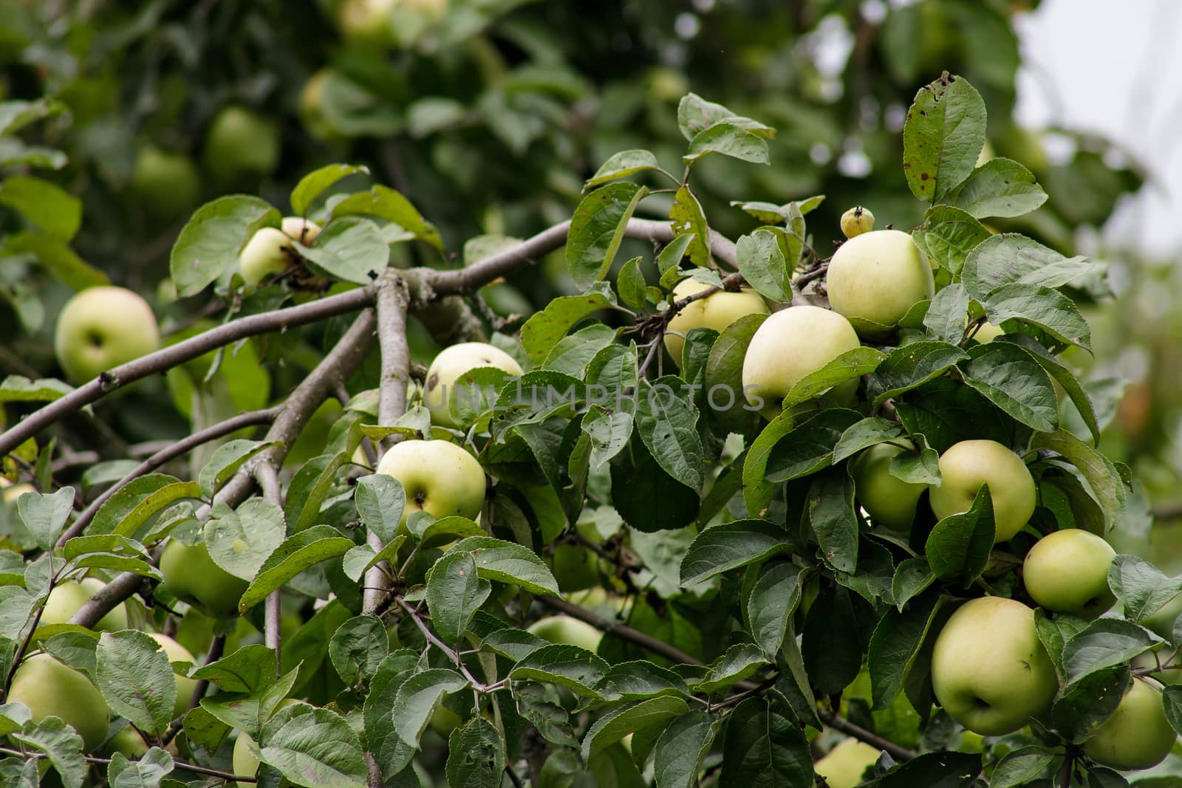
The estimated length of the green leaf at 943,137 is seven centimetres.
Looking through the camera, the green leaf at 943,137 is about ninety-three centimetres away.
From the viewpoint of this photo, the ripe yellow-green apple at 992,667 is eighty-three centimetres away.
Going straight from the ripe yellow-green apple at 992,667 to the green leaf at 943,137 covers twenty-nine centimetres.
The true width of the ripe yellow-green apple at 992,667 is seven centimetres.
The real width of the green leaf at 943,137 is roughly four centimetres.
